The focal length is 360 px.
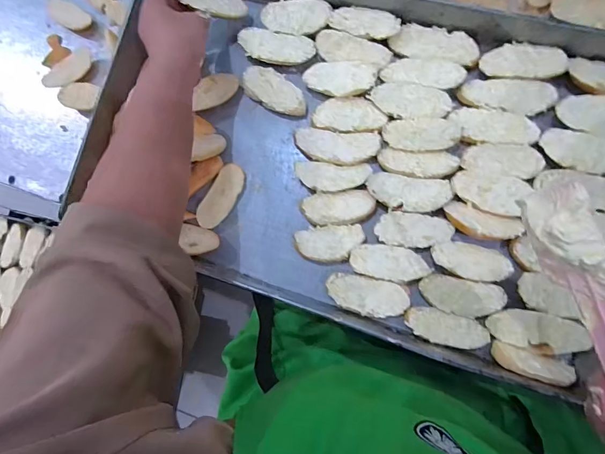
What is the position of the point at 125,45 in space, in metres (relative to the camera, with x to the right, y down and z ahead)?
(-0.217, -0.223, 0.440)

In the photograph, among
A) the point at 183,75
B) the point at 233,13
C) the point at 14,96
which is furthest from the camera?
the point at 14,96

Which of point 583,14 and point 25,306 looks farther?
point 583,14

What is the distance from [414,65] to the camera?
42.1 centimetres

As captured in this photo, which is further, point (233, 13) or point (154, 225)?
point (233, 13)

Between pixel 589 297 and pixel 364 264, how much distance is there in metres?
0.21

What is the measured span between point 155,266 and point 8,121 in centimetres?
46.1

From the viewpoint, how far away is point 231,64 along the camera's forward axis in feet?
1.56

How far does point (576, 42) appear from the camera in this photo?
15.13 inches

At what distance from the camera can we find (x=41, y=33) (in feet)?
1.74

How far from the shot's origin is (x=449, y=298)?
0.39 meters

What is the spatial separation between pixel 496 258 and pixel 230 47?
0.42 metres

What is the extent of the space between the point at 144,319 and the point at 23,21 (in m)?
0.57

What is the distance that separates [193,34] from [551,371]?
0.50 metres

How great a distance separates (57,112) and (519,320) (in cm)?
65.6

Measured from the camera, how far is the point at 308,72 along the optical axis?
1.438ft

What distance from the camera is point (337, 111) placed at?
1.415 feet

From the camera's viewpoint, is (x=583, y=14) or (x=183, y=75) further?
(x=583, y=14)

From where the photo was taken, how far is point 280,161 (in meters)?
0.46

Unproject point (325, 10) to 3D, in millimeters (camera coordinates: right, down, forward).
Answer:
(28, -264, 436)

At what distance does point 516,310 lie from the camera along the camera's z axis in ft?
1.24

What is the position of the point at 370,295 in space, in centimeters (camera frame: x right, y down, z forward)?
(7.8, 7.8, 40.6)

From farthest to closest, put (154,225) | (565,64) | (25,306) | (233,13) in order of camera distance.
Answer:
1. (233,13)
2. (565,64)
3. (154,225)
4. (25,306)
